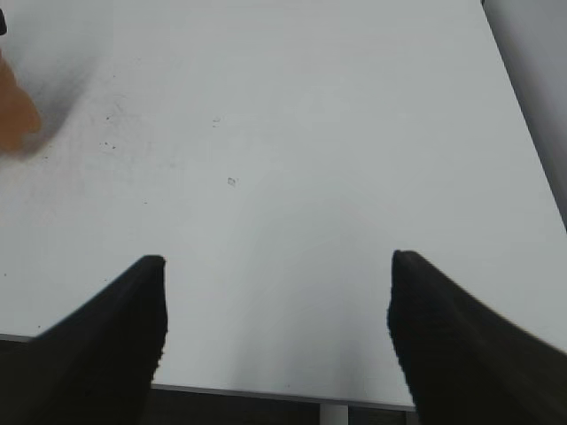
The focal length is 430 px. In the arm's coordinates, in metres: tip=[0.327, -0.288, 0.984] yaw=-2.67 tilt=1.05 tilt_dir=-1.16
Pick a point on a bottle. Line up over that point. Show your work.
Bottle: at (13, 111)
Going straight down, the gripper lands at: (244, 421)
Error right in the picture ≈ -0.209 m
Error up in the picture ≈ 0.237 m
Picture right, in the arm's axes = (cos(yaw), sin(yaw)) = (cos(-2.67), sin(-2.67)) = (-0.891, -0.454)
Picture up, in the arm's axes = (-sin(yaw), cos(yaw)) = (0.454, -0.891)
Move = error right · picture right + error up · picture up = -0.209 · (-0.891, -0.454) + 0.237 · (0.454, -0.891) = (0.294, -0.116) m
Goal = tip + move = (0.327, -0.288) + (0.294, -0.116) = (0.621, -0.404) m
Distance to move = √(0.294² + (-0.116)²) = 0.316 m
Lined up before the move (within 0.02 m)? 0.316 ≥ 0.02, so no
